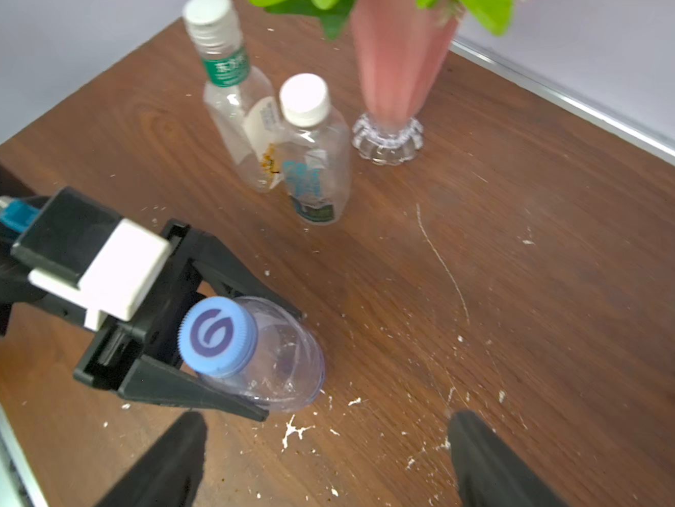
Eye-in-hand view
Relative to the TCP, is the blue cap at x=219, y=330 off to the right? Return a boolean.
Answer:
false
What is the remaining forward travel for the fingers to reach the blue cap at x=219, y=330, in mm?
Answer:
62 millimeters
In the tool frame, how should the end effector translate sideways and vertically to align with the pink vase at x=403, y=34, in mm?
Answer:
70 millimeters right / 99 millimeters up
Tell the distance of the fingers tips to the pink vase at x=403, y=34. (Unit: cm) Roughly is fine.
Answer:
28 centimeters
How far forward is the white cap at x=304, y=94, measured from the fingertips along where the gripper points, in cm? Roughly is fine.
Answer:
25 centimeters
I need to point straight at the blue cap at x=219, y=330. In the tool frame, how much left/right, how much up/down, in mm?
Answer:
45 millimeters left / 21 millimeters down
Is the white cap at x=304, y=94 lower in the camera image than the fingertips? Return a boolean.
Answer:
false
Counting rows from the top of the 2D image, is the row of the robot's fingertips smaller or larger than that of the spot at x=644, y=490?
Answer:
smaller
